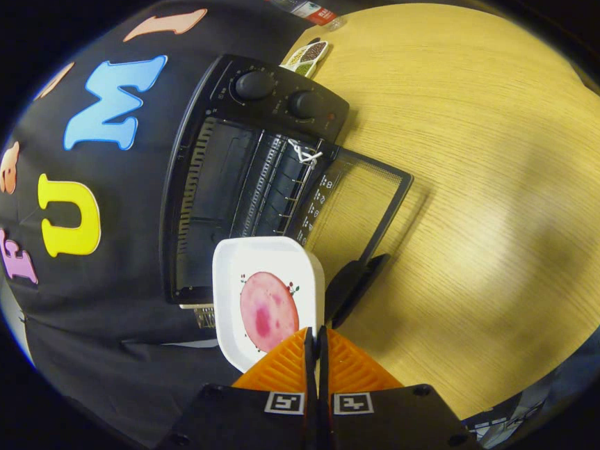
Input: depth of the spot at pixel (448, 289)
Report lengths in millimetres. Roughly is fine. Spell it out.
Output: one hundred fifty millimetres
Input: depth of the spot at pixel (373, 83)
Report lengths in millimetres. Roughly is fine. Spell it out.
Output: two hundred thirty-one millimetres
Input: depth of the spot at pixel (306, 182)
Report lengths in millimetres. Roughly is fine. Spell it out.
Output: two hundred thirty-nine millimetres
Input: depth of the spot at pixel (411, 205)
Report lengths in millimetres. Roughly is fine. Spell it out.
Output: one hundred eighty-eight millimetres
